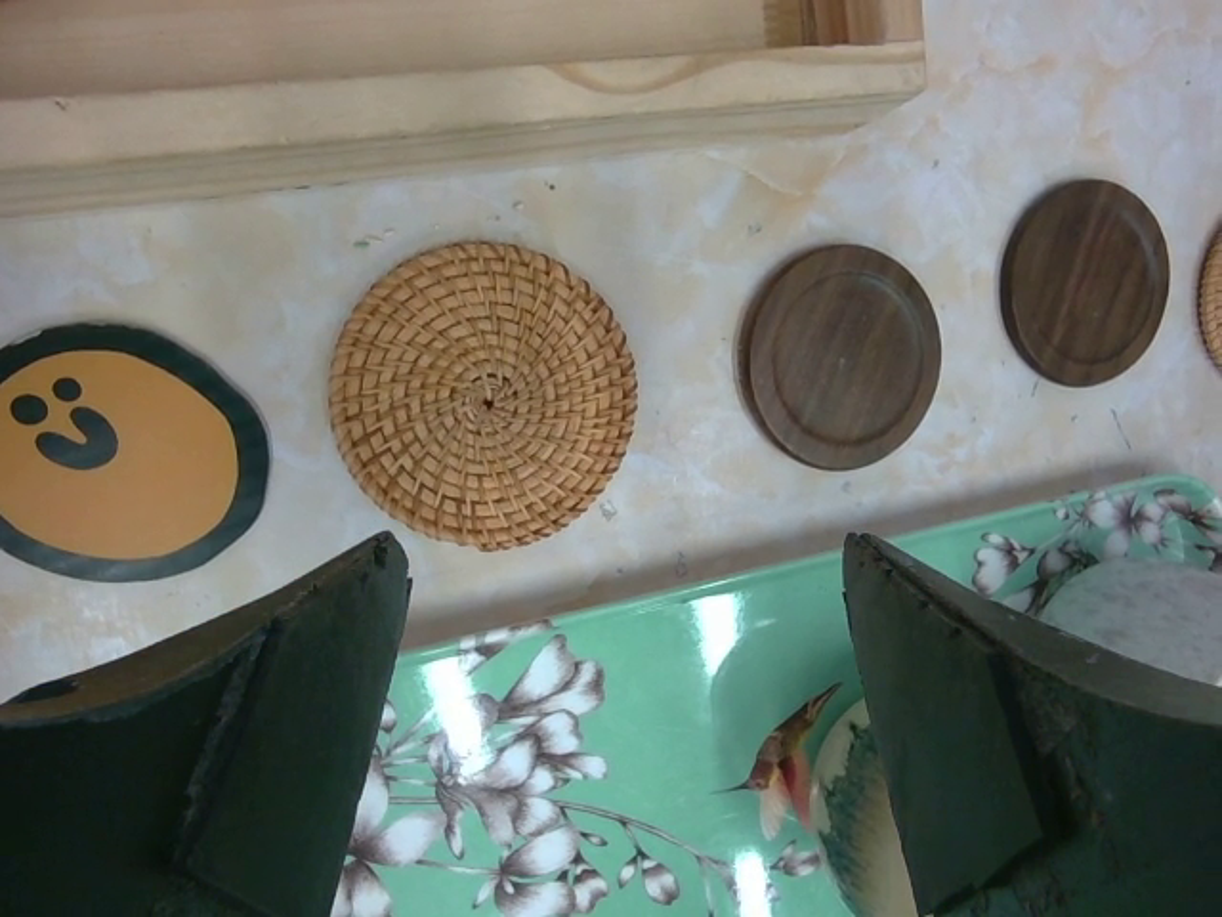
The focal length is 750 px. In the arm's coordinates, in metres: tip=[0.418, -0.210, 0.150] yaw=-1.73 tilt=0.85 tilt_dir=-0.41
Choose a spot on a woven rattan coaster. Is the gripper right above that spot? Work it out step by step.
Woven rattan coaster: pixel (485, 377)
Spot straight below the gripper: (539, 493)
Error right in the image: about -0.019 m
Error up in the image: about 0.043 m
Image right, in the arm's axes = (cos(yaw), sin(yaw)) = (cos(-1.73), sin(-1.73)) = (-0.159, -0.987)
Image up, in the arm's axes = (-sin(yaw), cos(yaw)) = (0.987, -0.159)
Move = error right * image right + error up * image up = -0.019 * (-0.159, -0.987) + 0.043 * (0.987, -0.159) = (0.045, 0.012) m
New position = tip + move = (0.418, -0.210) + (0.045, 0.012) = (0.463, -0.198) m
Length of the move = sqrt(0.045^2 + 0.012^2) = 0.047 m
Lined up (within 0.02 m)? 0.047 >= 0.02, so no
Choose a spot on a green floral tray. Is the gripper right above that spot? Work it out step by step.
Green floral tray: pixel (554, 765)
Spot straight below the gripper: (539, 493)
Error right in the image: about 0.005 m
Error up in the image: about -0.107 m
Image right, in the arm's axes = (cos(yaw), sin(yaw)) = (cos(-1.73), sin(-1.73)) = (-0.159, -0.987)
Image up, in the arm's axes = (-sin(yaw), cos(yaw)) = (0.987, -0.159)
Move = error right * image right + error up * image up = 0.005 * (-0.159, -0.987) + (-0.107) * (0.987, -0.159) = (-0.106, 0.012) m
New position = tip + move = (0.418, -0.210) + (-0.106, 0.012) = (0.312, -0.198) m
Length of the move = sqrt((-0.106)^2 + 0.012^2) = 0.107 m
Lined up (within 0.02 m)? 0.107 >= 0.02, so no
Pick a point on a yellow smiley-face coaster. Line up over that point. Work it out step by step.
Yellow smiley-face coaster: pixel (134, 453)
Spot straight below the gripper: (539, 493)
Error right in the image: about -0.131 m
Error up in the image: about 0.017 m
Image right, in the arm's axes = (cos(yaw), sin(yaw)) = (cos(-1.73), sin(-1.73)) = (-0.159, -0.987)
Image up, in the arm's axes = (-sin(yaw), cos(yaw)) = (0.987, -0.159)
Move = error right * image right + error up * image up = -0.131 * (-0.159, -0.987) + 0.017 * (0.987, -0.159) = (0.038, 0.127) m
New position = tip + move = (0.418, -0.210) + (0.038, 0.127) = (0.456, -0.083) m
Length of the move = sqrt(0.038^2 + 0.127^2) = 0.133 m
Lined up before the move (within 0.02 m)? 0.133 >= 0.02, so no
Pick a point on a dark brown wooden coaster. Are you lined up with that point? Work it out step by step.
Dark brown wooden coaster: pixel (1083, 266)
Spot straight below the gripper: (539, 493)
Error right in the image: about 0.240 m
Error up in the image: about 0.092 m
Image right, in the arm's axes = (cos(yaw), sin(yaw)) = (cos(-1.73), sin(-1.73)) = (-0.159, -0.987)
Image up, in the arm's axes = (-sin(yaw), cos(yaw)) = (0.987, -0.159)
Move = error right * image right + error up * image up = 0.240 * (-0.159, -0.987) + 0.092 * (0.987, -0.159) = (0.053, -0.252) m
New position = tip + move = (0.418, -0.210) + (0.053, -0.252) = (0.471, -0.462) m
Length of the move = sqrt(0.053^2 + (-0.252)^2) = 0.258 m
Lined up (within 0.02 m)? 0.258 >= 0.02, so no
